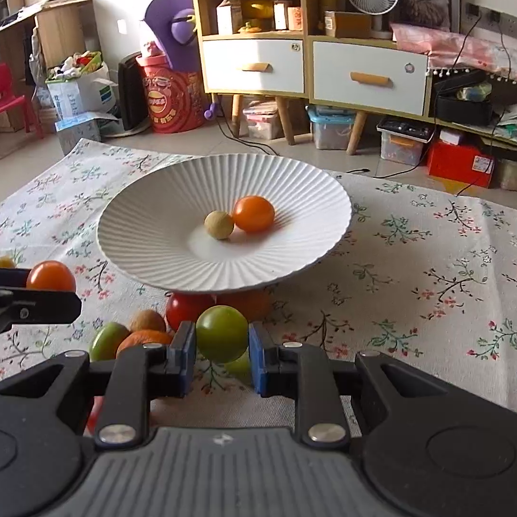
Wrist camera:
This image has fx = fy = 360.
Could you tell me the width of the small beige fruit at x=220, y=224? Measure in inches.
~1.0 inches
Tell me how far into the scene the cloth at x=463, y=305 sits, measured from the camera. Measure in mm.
~221 millimetres
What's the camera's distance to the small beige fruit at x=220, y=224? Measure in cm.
~29.7 centimetres
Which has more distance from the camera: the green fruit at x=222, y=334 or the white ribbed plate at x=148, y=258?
the white ribbed plate
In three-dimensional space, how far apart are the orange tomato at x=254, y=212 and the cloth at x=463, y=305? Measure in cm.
~18.8 centimetres
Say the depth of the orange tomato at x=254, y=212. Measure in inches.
~11.7 inches
